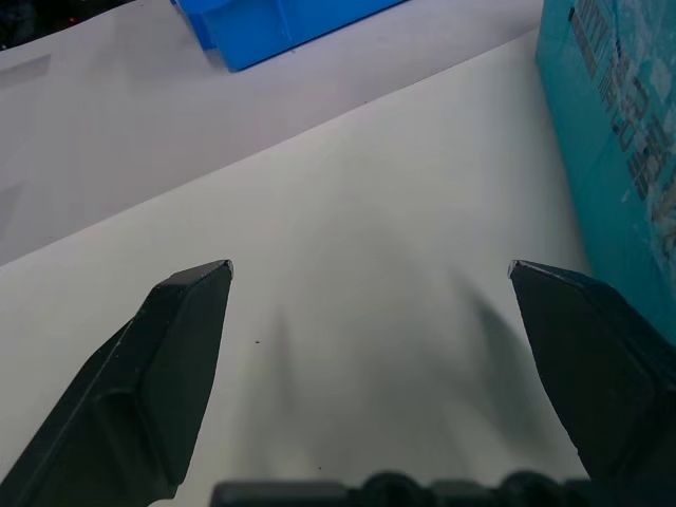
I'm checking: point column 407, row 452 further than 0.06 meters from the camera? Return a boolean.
true

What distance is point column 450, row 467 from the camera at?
0.108 meters

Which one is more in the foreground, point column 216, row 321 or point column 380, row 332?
point column 216, row 321

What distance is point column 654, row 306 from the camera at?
0.091 meters

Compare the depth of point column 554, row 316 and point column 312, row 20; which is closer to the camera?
point column 554, row 316

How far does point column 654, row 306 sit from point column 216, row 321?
0.097 meters

